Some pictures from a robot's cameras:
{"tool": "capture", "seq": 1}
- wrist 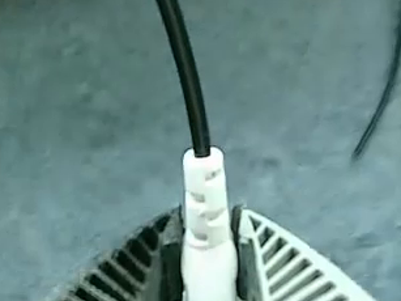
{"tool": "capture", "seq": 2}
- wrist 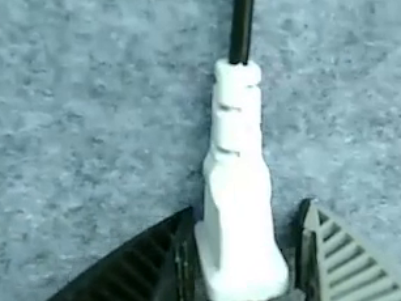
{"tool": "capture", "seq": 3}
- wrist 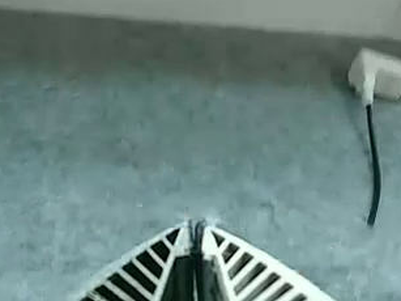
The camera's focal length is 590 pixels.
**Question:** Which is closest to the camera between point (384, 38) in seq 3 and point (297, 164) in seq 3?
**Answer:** Point (297, 164) in seq 3.

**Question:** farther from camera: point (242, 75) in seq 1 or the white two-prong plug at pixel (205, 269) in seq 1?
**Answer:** Point (242, 75) in seq 1.

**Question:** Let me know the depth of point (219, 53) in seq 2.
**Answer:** ~9.9 cm.

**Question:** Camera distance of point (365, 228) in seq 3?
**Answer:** ~37.2 cm.

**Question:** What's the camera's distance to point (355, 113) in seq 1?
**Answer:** ~33.3 cm.

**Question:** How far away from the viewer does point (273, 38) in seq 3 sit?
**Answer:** ~51.7 cm.

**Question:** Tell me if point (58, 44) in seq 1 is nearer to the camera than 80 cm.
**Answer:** Yes.

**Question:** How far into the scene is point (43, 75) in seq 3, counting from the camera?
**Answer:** ~44.2 cm.

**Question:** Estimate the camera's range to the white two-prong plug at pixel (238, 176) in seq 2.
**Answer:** ~10.5 cm.

